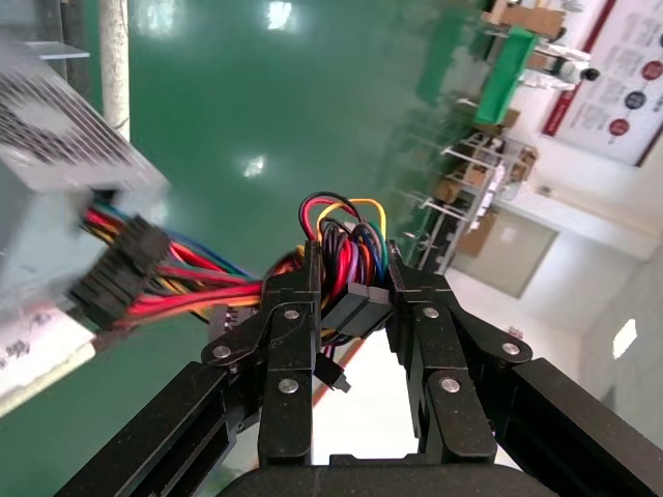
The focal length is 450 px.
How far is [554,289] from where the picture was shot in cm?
929.6

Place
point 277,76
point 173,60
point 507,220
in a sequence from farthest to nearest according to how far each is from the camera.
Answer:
point 507,220, point 277,76, point 173,60

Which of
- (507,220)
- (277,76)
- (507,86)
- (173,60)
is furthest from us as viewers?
(507,220)

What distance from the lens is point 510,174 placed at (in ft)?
26.785

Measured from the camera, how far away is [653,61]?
7.394 metres

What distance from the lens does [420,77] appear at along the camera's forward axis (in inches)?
169.61

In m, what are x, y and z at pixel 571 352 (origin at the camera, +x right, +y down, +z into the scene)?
(4.712, 2.050, 8.923)

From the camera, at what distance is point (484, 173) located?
7.645m

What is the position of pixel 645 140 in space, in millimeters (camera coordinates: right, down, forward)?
(5424, -1868, 7880)

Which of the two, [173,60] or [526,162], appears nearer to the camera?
[173,60]

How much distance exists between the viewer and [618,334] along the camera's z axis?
25.582ft

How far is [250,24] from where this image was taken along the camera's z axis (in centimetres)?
208.4

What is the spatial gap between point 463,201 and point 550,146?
2119 mm

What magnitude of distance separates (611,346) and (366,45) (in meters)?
7.253

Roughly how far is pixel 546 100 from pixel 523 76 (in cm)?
180.8

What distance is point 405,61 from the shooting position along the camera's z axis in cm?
381.9

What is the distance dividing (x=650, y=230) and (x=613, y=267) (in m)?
0.897

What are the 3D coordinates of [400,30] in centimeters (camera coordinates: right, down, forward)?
(52.6, -166.9, 347.6)

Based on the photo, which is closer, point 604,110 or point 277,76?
point 277,76

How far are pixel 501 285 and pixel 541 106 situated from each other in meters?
3.702

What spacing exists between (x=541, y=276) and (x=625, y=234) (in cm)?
172.5

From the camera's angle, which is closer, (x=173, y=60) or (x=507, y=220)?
(x=173, y=60)

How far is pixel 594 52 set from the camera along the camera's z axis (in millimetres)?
7700
